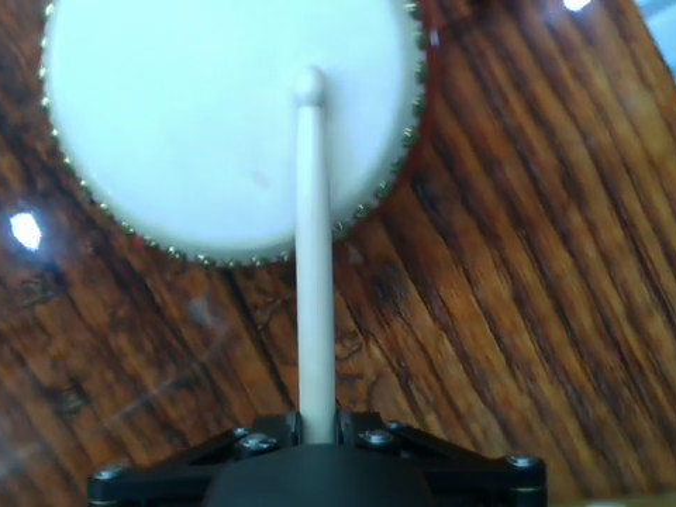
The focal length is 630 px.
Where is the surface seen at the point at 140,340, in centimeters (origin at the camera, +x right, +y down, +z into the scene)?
(-12.7, 5.5, 40.6)

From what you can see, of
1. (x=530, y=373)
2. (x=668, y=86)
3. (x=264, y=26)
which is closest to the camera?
(x=264, y=26)

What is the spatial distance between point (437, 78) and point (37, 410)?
1.084 ft

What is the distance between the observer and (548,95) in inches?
14.58

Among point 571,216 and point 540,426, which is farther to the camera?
point 540,426

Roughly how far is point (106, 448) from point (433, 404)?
0.22m

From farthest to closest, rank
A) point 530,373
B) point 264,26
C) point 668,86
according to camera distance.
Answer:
1. point 530,373
2. point 668,86
3. point 264,26

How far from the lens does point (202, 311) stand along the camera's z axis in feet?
1.32

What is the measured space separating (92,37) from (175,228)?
0.280ft

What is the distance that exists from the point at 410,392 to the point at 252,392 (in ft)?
0.33

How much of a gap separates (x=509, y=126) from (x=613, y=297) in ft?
0.41

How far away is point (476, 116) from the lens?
1.225 ft

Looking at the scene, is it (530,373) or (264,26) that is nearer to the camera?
(264,26)

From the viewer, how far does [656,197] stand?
0.38m

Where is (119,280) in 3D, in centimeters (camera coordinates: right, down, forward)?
(-13.8, 1.7, 39.9)

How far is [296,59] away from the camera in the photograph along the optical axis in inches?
10.15

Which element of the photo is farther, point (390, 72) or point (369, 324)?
point (369, 324)

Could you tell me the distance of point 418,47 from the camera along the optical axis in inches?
10.36

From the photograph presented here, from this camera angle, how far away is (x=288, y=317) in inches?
15.82

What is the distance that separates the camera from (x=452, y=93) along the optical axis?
1.218 ft

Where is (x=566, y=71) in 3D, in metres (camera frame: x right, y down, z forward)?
(0.131, -0.105, 0.367)

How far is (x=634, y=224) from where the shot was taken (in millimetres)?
384

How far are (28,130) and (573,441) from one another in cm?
39.0
